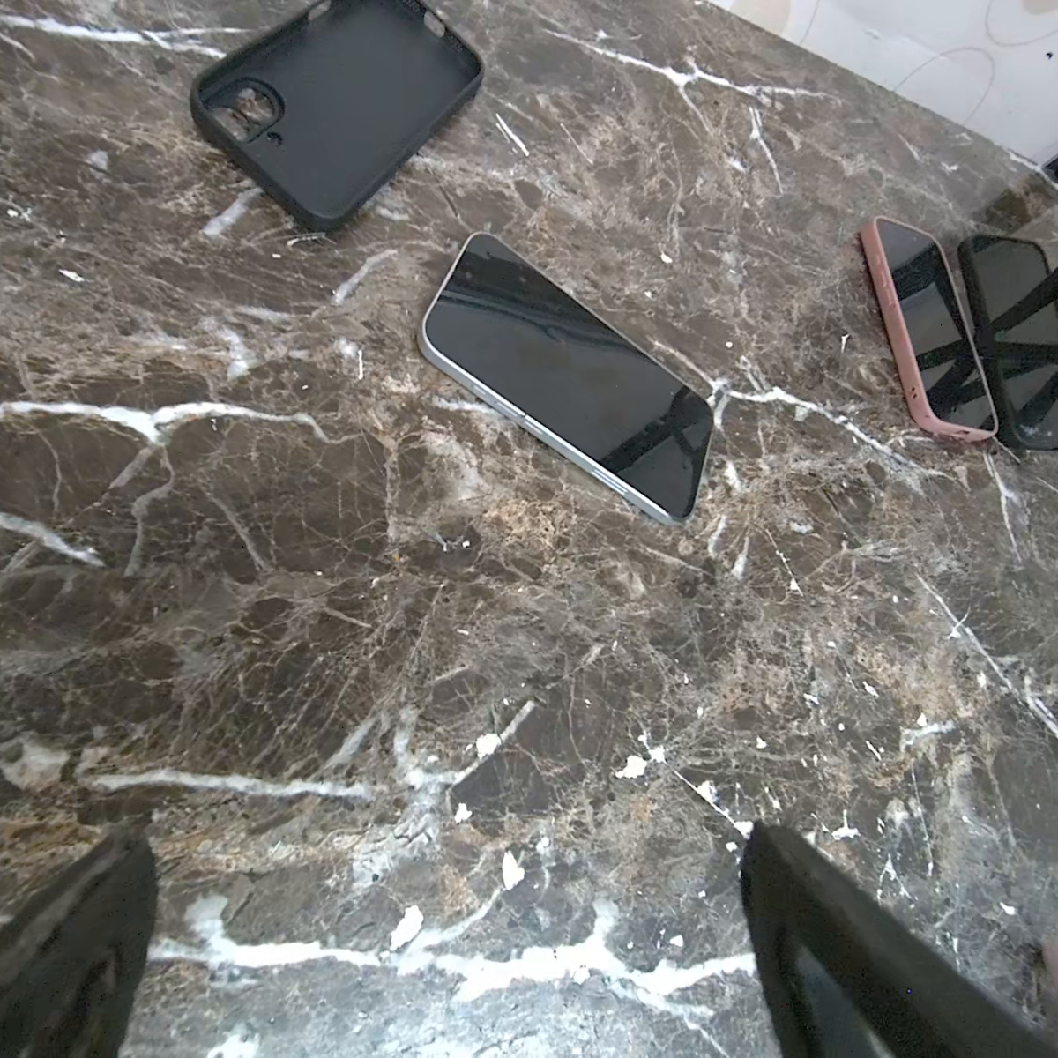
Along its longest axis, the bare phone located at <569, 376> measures 146 mm.
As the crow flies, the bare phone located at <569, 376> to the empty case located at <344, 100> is 158 mm.
